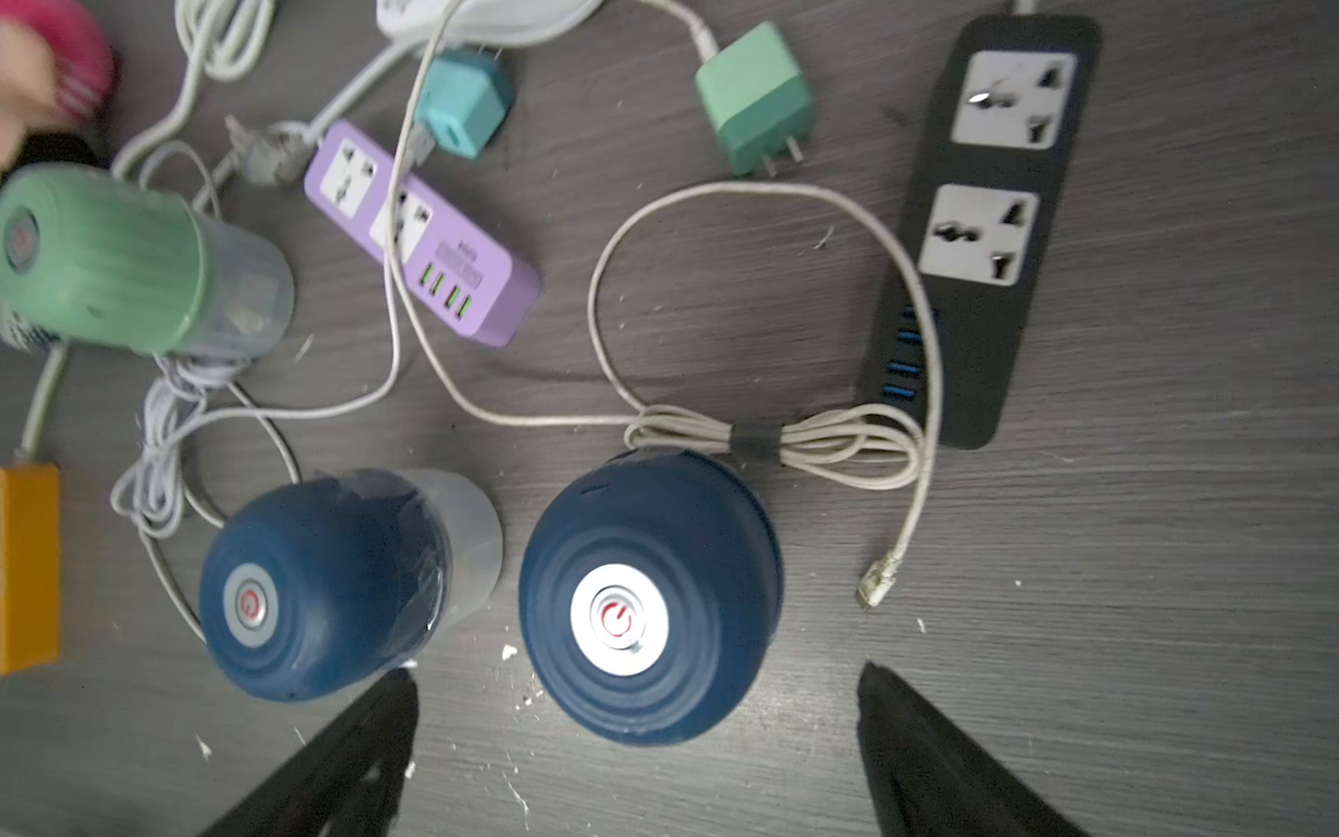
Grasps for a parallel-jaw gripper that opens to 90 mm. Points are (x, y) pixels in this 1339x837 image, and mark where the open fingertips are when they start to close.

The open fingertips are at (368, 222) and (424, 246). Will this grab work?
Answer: No

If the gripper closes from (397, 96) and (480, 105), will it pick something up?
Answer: Yes

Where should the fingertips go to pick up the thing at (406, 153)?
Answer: [[391, 153], [434, 160]]

